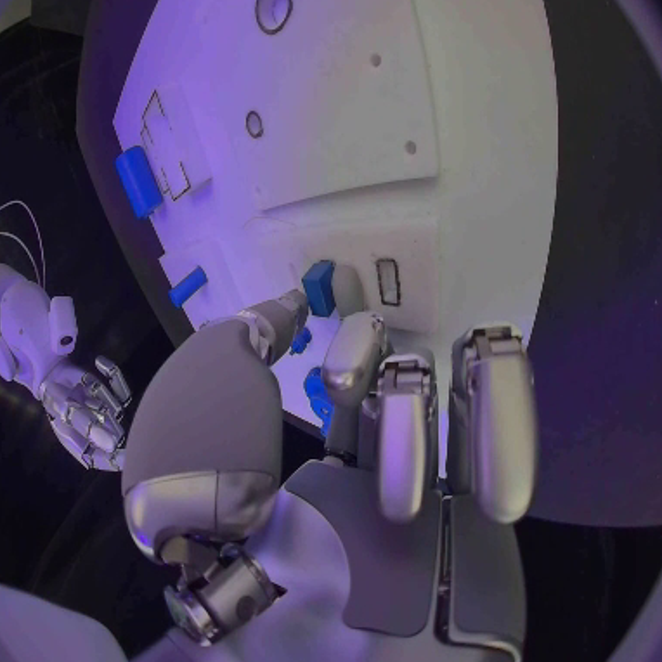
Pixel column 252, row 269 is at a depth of 18 cm.
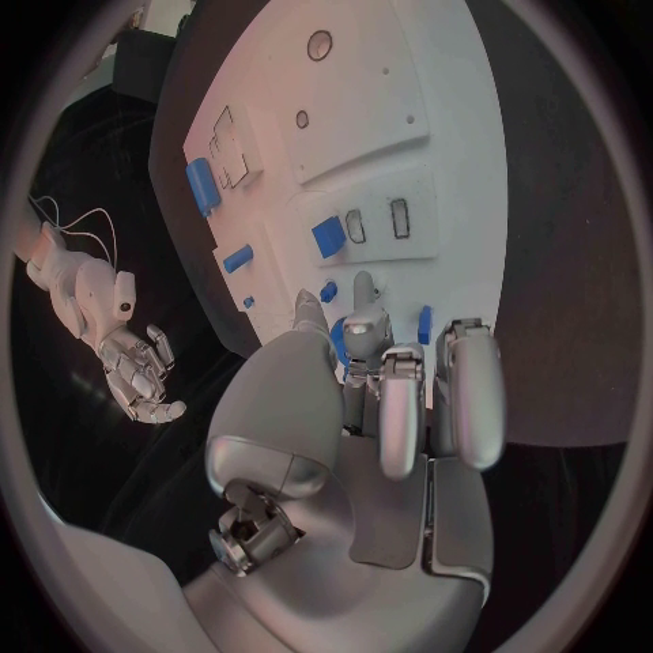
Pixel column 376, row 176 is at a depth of 11 cm.
